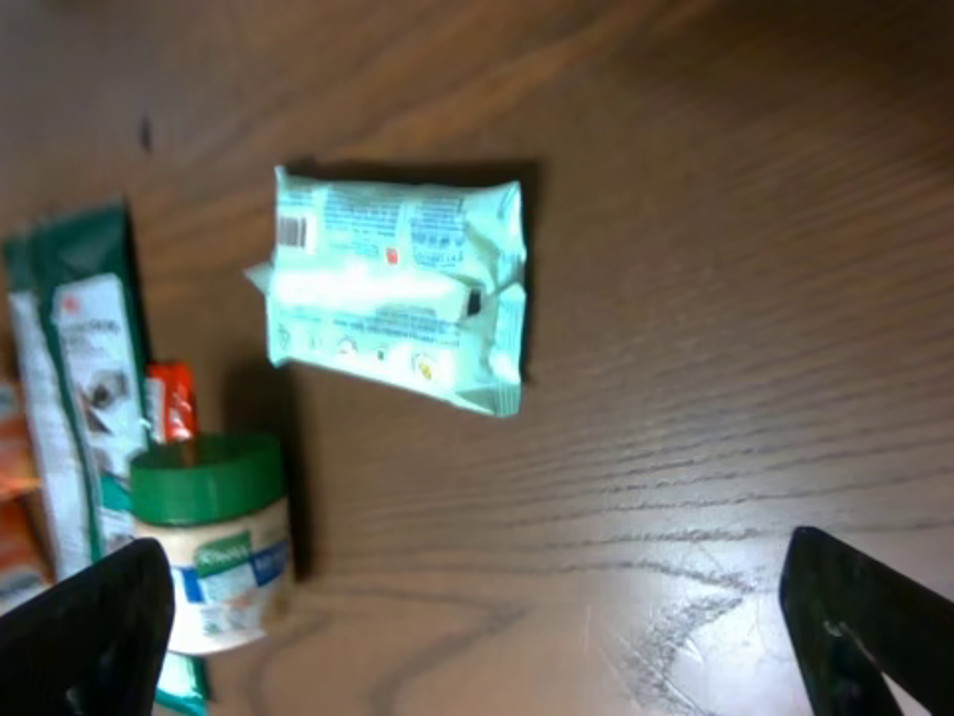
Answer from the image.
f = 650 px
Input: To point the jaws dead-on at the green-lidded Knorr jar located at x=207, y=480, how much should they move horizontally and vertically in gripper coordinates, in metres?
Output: left 0.107 m, then down 0.086 m
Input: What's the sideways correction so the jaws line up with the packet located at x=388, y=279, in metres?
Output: left 0.029 m
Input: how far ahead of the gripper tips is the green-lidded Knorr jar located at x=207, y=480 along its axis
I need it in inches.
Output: 5.8 in
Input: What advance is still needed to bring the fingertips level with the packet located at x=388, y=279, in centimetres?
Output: 15.7 cm
